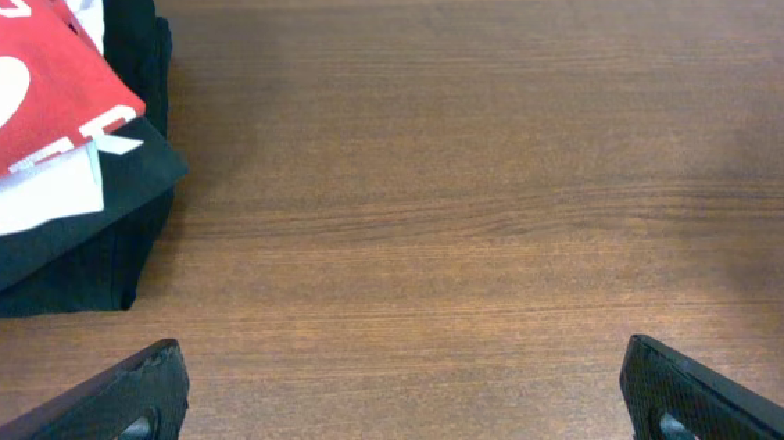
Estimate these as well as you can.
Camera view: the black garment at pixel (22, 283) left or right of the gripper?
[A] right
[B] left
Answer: [B] left
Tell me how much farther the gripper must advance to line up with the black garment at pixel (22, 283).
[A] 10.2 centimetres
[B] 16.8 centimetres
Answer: [B] 16.8 centimetres
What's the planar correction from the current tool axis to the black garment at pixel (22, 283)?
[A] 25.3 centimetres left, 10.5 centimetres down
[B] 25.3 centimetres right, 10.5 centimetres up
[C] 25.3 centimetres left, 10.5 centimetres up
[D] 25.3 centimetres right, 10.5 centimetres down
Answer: [A] 25.3 centimetres left, 10.5 centimetres down
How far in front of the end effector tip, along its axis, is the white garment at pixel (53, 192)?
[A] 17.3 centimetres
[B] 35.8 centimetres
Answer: [A] 17.3 centimetres
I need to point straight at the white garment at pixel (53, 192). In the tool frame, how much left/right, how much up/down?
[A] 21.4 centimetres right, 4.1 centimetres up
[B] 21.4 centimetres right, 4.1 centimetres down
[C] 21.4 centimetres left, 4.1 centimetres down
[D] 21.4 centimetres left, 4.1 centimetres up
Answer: [C] 21.4 centimetres left, 4.1 centimetres down
